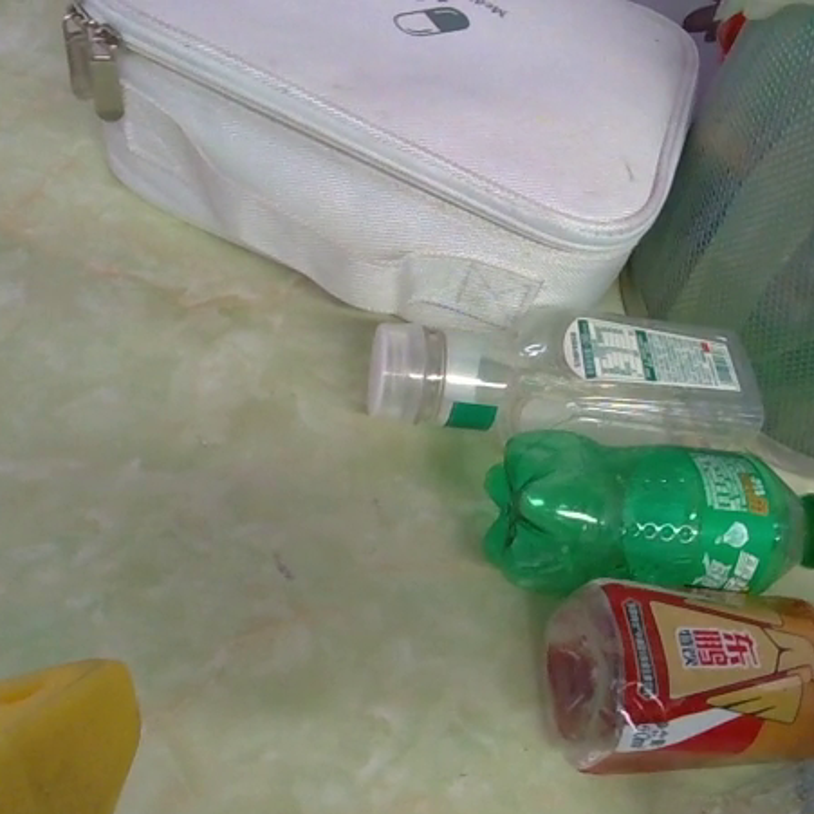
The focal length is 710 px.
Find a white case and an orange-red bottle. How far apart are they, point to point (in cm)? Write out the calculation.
White case: at (425, 127), depth ≈ 27.3 cm
Orange-red bottle: at (695, 677), depth ≈ 22.2 cm
Gap across the image ≈ 21.4 cm
Depth gap = 27.3 − 22.2 = 5.1 cm
Straight-line distance = √(gap across the image² + depth gap²) = √(21.4² + 5.1²) = 22.0 cm
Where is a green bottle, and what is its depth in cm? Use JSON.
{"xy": [650, 515], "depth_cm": 25.2}
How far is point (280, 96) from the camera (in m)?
0.263
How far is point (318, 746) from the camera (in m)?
0.233
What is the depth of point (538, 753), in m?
0.253
